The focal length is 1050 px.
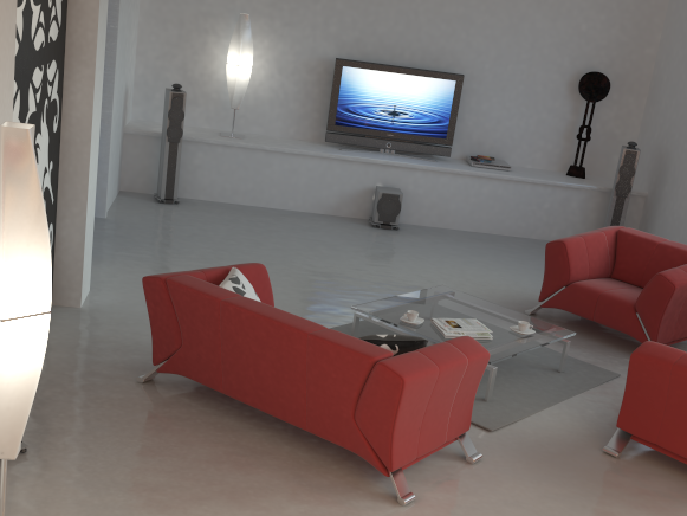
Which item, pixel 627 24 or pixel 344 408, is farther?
pixel 627 24

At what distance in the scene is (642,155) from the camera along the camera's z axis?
11486 mm

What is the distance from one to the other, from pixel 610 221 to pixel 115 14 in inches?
211

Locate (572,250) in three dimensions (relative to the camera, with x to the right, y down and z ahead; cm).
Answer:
(181, -6, 833)

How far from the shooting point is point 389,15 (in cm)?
1114

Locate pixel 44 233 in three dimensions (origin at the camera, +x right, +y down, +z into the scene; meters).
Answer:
(-1.15, -0.09, 4.03)

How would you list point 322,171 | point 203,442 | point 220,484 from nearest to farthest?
point 220,484, point 203,442, point 322,171

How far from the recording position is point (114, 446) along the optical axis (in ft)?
17.6

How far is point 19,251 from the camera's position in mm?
3969

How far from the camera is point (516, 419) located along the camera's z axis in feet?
21.1

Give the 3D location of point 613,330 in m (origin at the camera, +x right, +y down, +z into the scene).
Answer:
(2.18, 0.59, 8.51)

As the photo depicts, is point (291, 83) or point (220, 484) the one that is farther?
point (291, 83)

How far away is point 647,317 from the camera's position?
307 inches

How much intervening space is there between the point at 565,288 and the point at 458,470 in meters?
3.02

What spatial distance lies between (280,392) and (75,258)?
7.76ft

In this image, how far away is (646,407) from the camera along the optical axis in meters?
6.06

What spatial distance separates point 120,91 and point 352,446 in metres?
5.72

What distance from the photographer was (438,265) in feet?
31.8

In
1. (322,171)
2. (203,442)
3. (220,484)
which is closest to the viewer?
(220,484)

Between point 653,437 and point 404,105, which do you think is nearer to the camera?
point 653,437

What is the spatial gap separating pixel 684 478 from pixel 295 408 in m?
2.30

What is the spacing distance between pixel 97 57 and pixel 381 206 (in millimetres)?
4372

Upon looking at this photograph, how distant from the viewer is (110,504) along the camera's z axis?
4.81 metres
